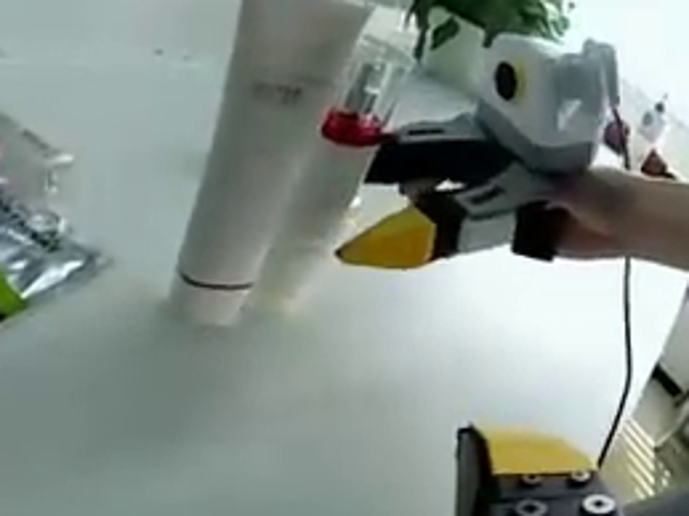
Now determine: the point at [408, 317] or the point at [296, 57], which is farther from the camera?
The farther one is the point at [408, 317].
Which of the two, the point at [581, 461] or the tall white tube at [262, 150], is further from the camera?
My answer is the tall white tube at [262, 150].
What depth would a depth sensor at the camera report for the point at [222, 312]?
Roughly 30.2 centimetres.
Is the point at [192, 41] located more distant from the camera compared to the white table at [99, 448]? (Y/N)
Y
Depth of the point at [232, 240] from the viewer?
It's 26.9 centimetres away.
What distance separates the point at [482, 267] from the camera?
Its depth is about 50.1 centimetres.
